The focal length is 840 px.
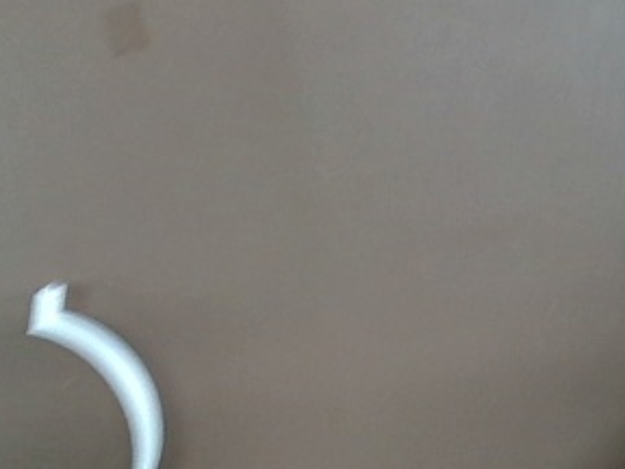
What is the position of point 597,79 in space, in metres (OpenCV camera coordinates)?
(0.172, -0.094, 0.511)

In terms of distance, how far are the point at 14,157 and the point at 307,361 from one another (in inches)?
8.71

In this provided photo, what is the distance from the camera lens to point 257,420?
533 millimetres

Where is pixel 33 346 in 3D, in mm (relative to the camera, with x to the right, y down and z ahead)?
(-176, 70, 526)

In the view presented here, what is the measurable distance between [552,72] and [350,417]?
24.6 cm

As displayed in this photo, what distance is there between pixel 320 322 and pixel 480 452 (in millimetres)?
131

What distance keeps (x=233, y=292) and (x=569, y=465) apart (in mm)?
238

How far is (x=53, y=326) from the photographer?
20.35 inches

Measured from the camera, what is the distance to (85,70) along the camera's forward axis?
1.660 feet

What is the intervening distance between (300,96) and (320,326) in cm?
14.2

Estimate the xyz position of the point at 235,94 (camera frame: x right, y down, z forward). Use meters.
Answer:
(-0.047, -0.085, 0.509)

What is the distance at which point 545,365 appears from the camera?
53.1 centimetres

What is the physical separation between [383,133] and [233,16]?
0.378 feet

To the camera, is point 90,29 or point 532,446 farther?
point 532,446

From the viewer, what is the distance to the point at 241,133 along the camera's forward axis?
0.512 meters

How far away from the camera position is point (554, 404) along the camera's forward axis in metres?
0.534

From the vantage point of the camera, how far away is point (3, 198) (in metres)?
0.515

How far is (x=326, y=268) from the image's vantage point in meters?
0.522

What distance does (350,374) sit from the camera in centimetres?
53.0
